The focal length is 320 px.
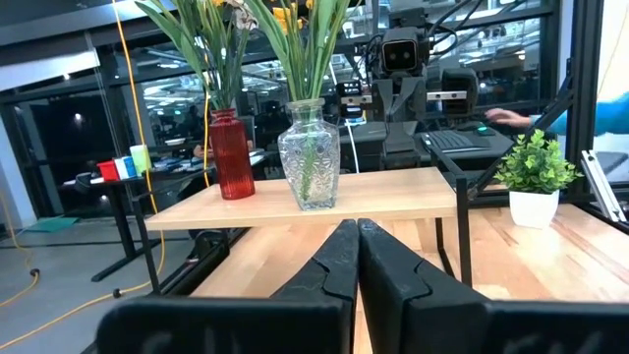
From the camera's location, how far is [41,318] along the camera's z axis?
78.86 inches

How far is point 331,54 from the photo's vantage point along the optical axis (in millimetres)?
365

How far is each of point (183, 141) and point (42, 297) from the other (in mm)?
1823

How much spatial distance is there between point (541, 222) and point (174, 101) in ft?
11.596

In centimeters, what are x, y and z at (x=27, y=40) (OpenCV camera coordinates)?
(-279.0, -133.7, 303.1)

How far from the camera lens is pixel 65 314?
200.8cm

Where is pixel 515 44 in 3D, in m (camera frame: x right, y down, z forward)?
(1.842, -1.259, 2.929)

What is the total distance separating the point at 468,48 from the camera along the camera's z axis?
3.013 metres

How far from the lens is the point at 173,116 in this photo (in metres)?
3.421

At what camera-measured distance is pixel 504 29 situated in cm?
291.9

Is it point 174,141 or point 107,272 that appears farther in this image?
point 174,141

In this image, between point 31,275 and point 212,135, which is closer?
point 212,135

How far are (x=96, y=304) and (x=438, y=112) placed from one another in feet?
8.153

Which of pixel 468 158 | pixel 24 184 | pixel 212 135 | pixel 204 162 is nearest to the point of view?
pixel 212 135

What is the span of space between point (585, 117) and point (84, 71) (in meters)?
4.035

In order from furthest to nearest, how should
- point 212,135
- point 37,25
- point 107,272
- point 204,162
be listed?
point 37,25
point 107,272
point 204,162
point 212,135

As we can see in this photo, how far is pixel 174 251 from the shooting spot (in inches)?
106.45

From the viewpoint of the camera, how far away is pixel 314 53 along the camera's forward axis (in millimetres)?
351

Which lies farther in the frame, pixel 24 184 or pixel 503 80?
pixel 24 184

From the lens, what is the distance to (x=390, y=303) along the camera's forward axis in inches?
2.54

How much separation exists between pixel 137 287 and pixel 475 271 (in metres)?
2.398

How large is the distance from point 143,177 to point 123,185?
19.5 cm

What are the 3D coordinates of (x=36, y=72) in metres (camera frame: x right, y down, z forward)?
(-2.759, -1.060, 3.097)
